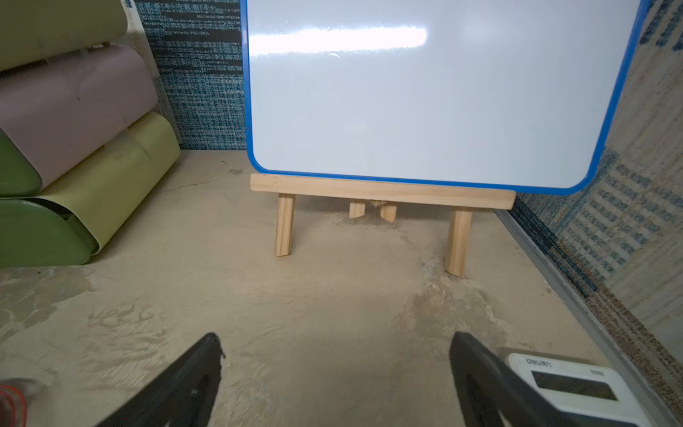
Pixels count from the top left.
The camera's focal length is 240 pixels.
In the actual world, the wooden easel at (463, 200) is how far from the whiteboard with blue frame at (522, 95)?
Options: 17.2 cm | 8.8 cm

8.8 cm

